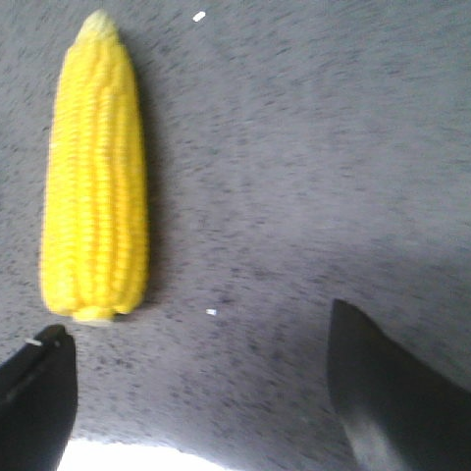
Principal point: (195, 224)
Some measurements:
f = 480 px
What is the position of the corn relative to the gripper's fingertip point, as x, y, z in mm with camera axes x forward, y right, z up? (108, -50, 25)
